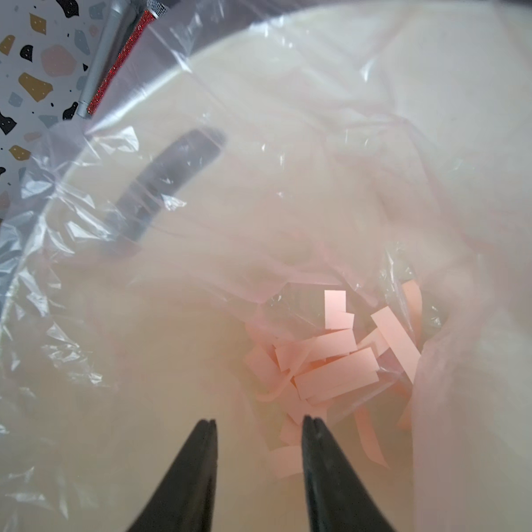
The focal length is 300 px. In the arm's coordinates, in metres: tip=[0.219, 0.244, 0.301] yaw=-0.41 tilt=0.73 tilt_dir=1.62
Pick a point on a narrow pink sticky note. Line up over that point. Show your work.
Narrow pink sticky note: at (401, 344)
Spot straight below the gripper: (341, 359)
Error right in the picture: about 0.052 m
Error up in the picture: about 0.014 m
Picture right, in the arm's axes = (cos(yaw), sin(yaw)) = (cos(-0.41), sin(-0.41)) = (0.917, -0.399)
Picture up, in the arm's axes = (-sin(yaw), cos(yaw)) = (0.399, 0.917)
Move = error right * picture right + error up * picture up = 0.052 * (0.917, -0.399) + 0.014 * (0.399, 0.917) = (0.053, -0.008) m
Goal = tip + move = (0.219, 0.244) + (0.053, -0.008) = (0.272, 0.236) m
Distance to move = sqrt(0.053^2 + (-0.008)^2) = 0.054 m
Lined up before moving (within 0.02 m)? 0.054 >= 0.02, so no
